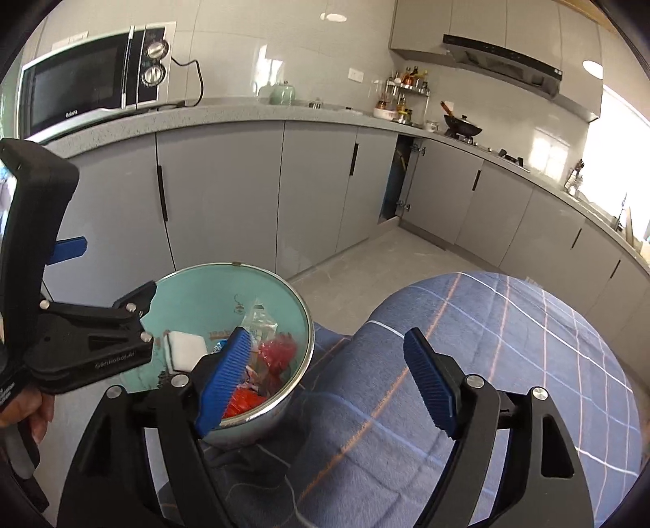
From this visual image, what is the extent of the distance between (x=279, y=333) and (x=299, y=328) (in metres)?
0.041

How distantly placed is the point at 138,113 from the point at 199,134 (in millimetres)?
218

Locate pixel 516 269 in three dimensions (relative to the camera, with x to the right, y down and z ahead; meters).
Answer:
(1.350, 0.020, 1.402)

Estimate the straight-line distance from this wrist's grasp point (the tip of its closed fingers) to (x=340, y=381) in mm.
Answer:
91

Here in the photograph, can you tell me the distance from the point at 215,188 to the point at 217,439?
63.0 cm

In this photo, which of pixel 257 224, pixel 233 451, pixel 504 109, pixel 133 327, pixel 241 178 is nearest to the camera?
pixel 133 327

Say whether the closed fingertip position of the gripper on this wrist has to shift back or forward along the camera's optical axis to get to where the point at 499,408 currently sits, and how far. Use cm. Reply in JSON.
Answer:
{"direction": "back", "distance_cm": 7.4}

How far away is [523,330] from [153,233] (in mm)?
812

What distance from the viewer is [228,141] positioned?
584 mm

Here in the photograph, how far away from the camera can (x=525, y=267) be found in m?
1.344

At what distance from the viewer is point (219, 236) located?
732 millimetres

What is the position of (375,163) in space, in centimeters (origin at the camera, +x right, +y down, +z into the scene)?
(25.7, -52.9, 119.4)

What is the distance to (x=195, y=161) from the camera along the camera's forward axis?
54.4cm

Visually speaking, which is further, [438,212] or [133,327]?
[438,212]

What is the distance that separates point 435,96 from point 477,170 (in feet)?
3.173

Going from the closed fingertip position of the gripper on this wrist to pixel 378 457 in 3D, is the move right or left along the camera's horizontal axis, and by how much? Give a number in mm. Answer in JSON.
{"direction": "right", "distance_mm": 37}

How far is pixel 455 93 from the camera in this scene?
5.199ft

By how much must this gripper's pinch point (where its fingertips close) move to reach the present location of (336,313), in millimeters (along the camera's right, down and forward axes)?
(47, 175, 984)

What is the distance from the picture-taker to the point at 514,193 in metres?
1.238

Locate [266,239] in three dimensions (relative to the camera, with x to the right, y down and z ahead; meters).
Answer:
(-0.217, -0.100, 0.901)

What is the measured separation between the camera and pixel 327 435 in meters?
0.153

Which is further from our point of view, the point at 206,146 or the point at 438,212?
the point at 438,212

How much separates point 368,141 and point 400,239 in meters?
0.889

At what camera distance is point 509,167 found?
3.904 feet

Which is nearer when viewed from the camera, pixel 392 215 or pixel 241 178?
pixel 241 178

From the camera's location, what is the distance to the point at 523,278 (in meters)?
1.374

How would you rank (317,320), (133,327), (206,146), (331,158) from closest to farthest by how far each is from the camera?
(133,327) < (206,146) < (331,158) < (317,320)
